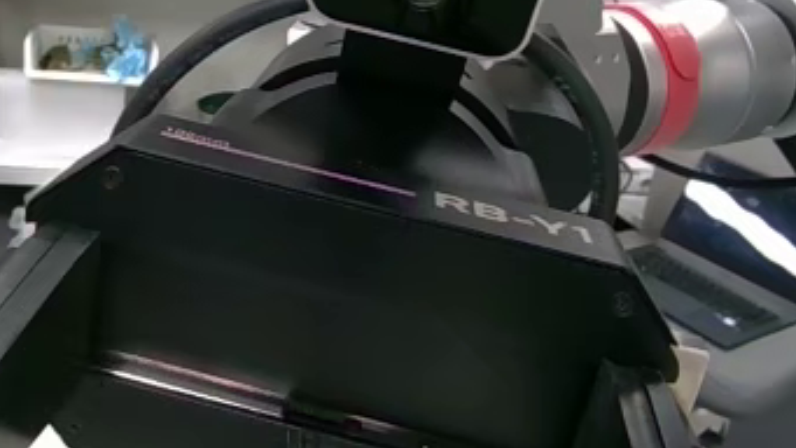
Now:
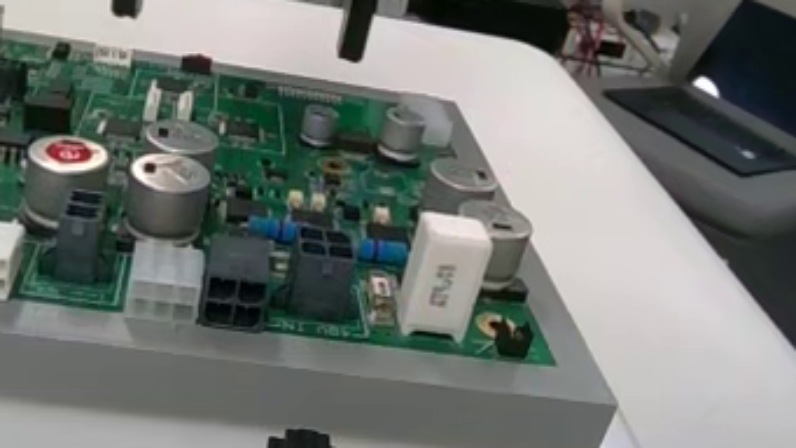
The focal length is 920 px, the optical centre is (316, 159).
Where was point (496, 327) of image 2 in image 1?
out of view
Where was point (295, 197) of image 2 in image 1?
out of view
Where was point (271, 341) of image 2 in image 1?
out of view
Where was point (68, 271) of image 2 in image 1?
out of view
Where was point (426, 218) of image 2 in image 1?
out of view
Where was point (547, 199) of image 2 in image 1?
out of view
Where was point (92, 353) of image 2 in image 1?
out of view
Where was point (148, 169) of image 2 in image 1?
out of view
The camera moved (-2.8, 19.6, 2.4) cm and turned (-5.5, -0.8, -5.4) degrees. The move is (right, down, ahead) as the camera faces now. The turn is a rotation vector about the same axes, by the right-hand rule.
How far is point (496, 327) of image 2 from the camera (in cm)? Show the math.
Same point in image 1: out of view, so can't triangulate
Depth by eye ≈ 20.2 cm
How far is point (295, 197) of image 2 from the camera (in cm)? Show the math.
Same point in image 1: out of view, so can't triangulate
Depth by eye ≈ 23.9 cm
